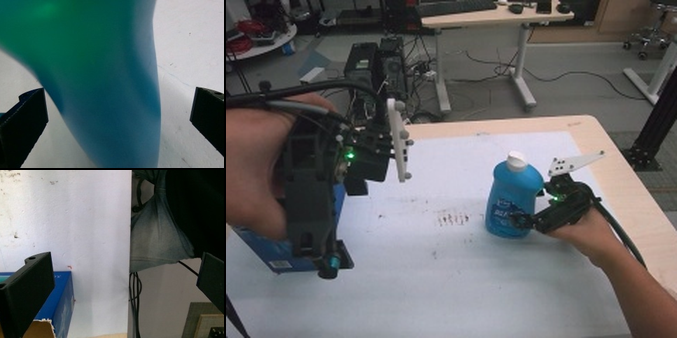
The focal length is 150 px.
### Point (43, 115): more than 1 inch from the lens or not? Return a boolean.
True

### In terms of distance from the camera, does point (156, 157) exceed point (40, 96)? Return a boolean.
True

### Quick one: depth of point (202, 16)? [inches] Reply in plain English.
It's about 10.0 inches away.

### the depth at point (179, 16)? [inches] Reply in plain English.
Roughly 10.5 inches from the viewpoint.

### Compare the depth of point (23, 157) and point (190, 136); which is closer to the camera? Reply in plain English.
It's point (23, 157).

